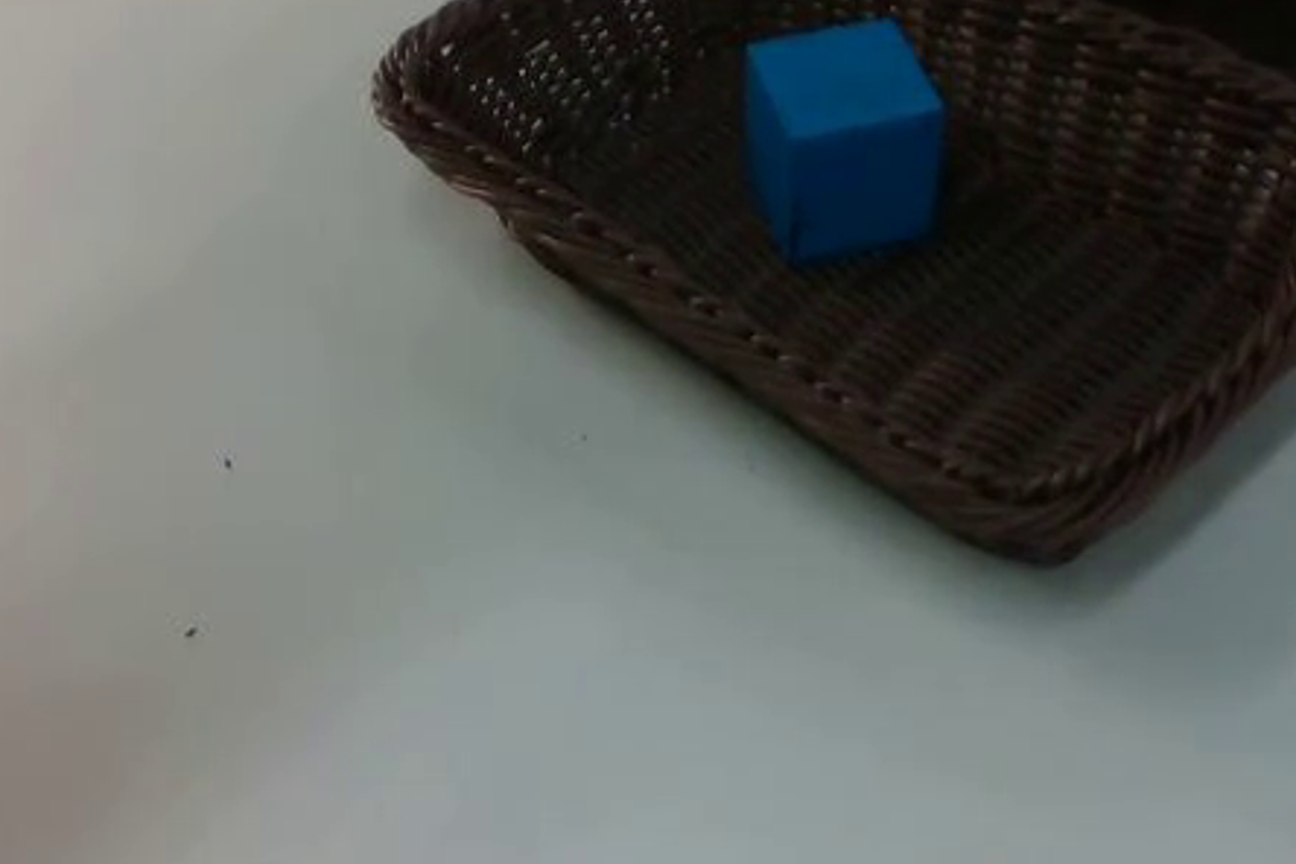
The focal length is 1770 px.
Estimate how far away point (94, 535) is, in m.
0.528
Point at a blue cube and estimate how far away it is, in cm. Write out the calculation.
Position in the image: (847, 121)
Opposite edges: (829, 31), (865, 250)
Span in the image = √((865 - 829)² + (250 - 31)²) = 222 px
Actual span ≈ 6.9 cm
Depth = focal length × actual span / span in the image = 1770 × 6.9 / 222 = 55.0 cm
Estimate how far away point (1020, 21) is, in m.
0.579
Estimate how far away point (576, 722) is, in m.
0.474
